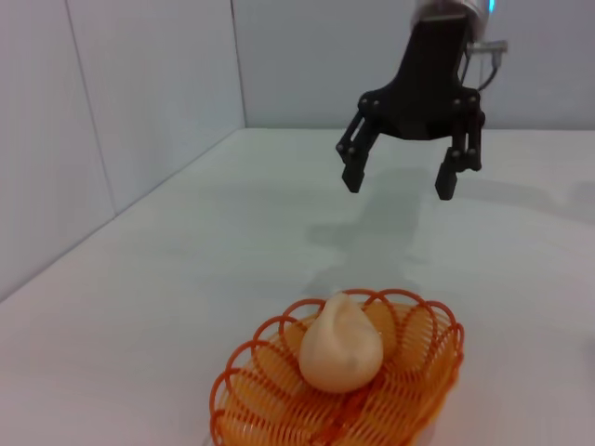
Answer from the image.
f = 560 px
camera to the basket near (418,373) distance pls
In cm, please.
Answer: 36.8 cm
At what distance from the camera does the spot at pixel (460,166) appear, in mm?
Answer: 417 mm
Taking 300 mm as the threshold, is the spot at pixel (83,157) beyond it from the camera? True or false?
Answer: True
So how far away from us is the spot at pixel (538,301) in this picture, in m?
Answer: 0.464 m
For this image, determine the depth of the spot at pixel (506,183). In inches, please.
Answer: 27.3 in
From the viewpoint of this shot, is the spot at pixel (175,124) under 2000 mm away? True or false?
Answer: True
